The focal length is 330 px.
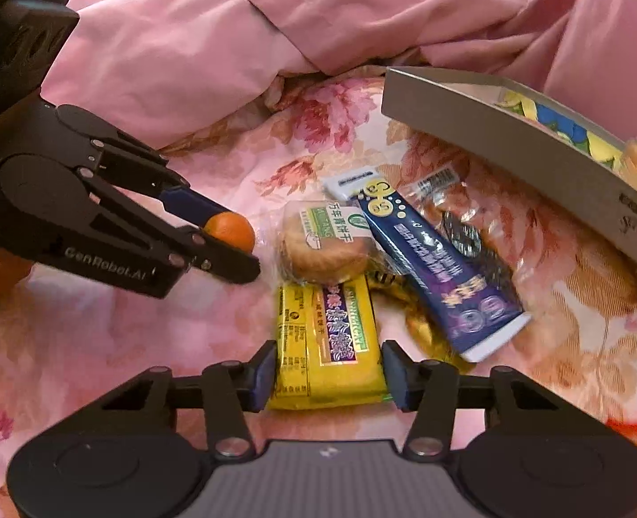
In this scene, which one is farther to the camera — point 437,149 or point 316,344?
point 437,149

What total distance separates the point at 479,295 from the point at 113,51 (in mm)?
330

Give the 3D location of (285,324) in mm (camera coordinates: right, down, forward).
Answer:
(-14, 27, 133)

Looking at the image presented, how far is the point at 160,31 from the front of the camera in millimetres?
215

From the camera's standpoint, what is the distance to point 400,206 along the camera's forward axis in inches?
8.15

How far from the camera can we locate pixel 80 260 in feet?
0.31

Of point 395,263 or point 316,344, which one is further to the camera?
point 395,263

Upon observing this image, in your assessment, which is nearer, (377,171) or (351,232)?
(351,232)

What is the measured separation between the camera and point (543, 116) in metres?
0.30

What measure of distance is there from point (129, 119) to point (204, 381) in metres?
0.24

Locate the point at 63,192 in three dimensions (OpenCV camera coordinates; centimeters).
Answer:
(-9.6, -2.6, 9.5)

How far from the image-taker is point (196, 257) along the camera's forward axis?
0.469 feet

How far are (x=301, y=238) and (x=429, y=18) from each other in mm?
311

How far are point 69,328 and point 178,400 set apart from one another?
12.3 centimetres

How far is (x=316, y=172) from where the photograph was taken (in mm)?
270

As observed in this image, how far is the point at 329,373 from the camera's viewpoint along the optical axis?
118mm

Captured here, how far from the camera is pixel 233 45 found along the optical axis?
245mm
